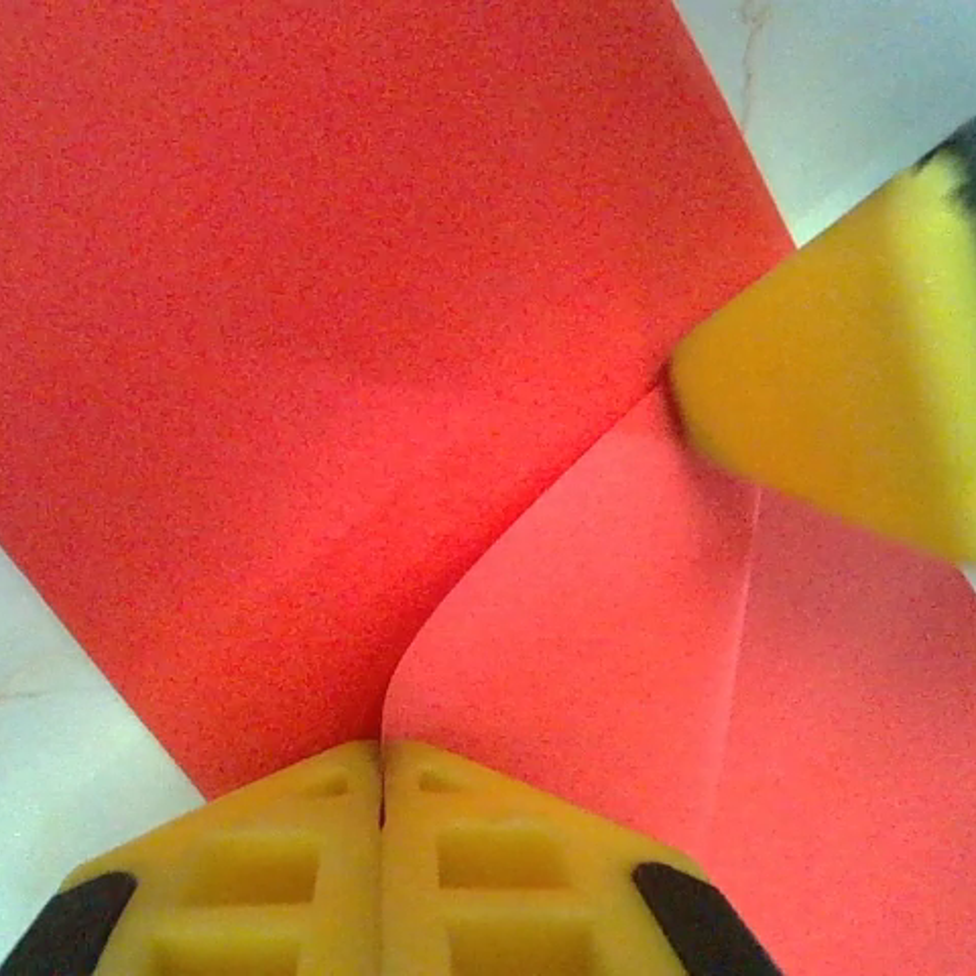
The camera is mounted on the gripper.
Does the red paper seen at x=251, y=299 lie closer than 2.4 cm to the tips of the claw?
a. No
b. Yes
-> a
